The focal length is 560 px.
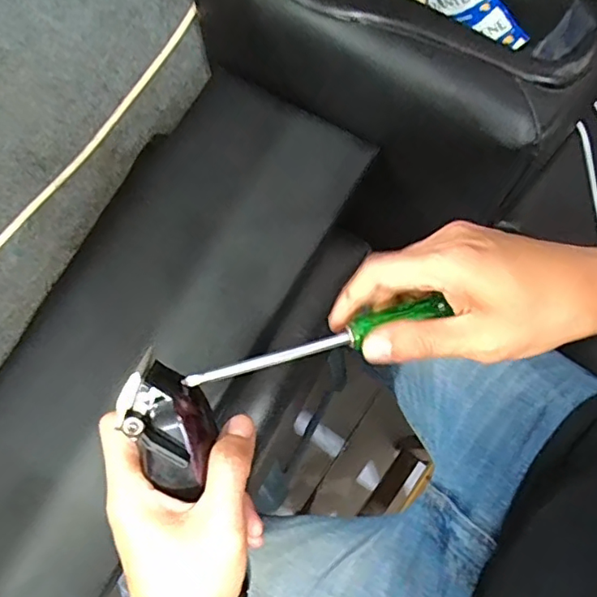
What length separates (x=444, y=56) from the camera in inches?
19.63

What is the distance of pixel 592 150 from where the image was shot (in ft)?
2.152

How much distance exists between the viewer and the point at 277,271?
1.797ft

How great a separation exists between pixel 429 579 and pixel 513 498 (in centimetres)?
10.7

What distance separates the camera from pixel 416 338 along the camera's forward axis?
31.5 centimetres

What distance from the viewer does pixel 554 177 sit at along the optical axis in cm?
64.8

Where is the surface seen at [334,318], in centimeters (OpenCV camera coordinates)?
(2.2, 1.2, 34.4)

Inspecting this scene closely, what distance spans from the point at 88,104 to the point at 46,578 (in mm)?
461

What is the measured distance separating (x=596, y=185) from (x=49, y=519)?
685 mm

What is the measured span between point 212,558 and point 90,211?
496 mm

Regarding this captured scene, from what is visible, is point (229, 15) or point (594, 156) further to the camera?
point (594, 156)

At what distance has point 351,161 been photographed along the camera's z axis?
0.564 metres

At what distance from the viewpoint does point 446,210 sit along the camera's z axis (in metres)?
0.601

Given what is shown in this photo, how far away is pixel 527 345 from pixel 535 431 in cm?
28.6

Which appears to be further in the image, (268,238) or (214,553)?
(268,238)

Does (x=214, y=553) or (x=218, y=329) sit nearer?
(x=214, y=553)

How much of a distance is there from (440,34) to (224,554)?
459mm

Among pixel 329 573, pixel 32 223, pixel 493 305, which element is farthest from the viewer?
pixel 32 223

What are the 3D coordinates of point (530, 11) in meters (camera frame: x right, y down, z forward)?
(0.324, -0.400, 0.779)

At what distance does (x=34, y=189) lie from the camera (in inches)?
22.89

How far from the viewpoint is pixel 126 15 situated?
55.7 cm

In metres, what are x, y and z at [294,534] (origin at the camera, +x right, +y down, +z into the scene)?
(-0.004, 0.247, 0.584)

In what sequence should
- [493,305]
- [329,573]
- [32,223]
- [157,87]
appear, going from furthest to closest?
[157,87], [32,223], [329,573], [493,305]
